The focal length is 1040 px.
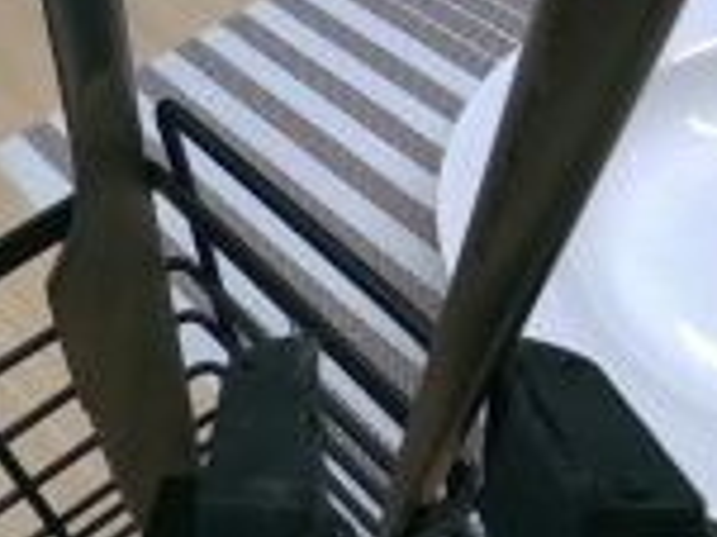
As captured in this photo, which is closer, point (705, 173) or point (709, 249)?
point (709, 249)

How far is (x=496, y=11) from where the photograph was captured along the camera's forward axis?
1.326ft

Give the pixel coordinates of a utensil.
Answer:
(543, 116)

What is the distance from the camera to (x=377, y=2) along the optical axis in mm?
415

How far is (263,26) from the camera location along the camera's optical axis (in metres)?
0.411

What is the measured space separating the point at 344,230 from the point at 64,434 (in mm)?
109

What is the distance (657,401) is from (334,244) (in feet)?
0.497

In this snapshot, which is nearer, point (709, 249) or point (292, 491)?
point (292, 491)

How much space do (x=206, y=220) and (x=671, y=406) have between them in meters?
0.145

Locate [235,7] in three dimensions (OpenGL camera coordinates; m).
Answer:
(-0.050, 0.104, -0.422)

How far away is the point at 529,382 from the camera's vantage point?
0.297 feet

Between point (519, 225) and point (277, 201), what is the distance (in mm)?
65

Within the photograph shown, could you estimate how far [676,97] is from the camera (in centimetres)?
33.6

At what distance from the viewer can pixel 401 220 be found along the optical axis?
335mm

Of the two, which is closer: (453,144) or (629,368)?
(629,368)

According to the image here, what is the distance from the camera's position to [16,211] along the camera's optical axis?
0.354 metres

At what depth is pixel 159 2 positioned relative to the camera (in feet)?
1.408

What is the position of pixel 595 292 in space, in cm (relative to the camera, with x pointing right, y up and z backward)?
(6.6, -0.7, -29.2)

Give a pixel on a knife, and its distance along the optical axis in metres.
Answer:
[102,187], 0.160 metres
